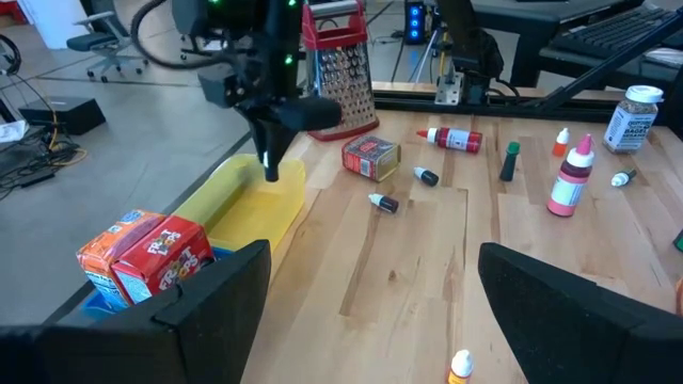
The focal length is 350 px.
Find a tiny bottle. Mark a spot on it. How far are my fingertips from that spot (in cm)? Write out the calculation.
Where the fingertips would meet: at (376, 256), depth ≈ 11.0 cm
Tiny bottle: at (577, 165), depth ≈ 38.8 cm
Ahead = object depth - fingertip depth = 38.8 - 11.0 = 27.8 cm
Right of the fingertips ≈ 25.5 cm
Down from the fingertips ≈ -5.4 cm
Straight-line distance = √(ahead² + right² + down²) = √(27.8² + 25.5² + (-5.4)²) = 38.1 cm
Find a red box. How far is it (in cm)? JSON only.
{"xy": [172, 252], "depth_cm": 30.6}
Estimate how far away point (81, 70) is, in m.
3.32
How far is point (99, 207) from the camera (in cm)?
177.8
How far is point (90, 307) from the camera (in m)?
0.35
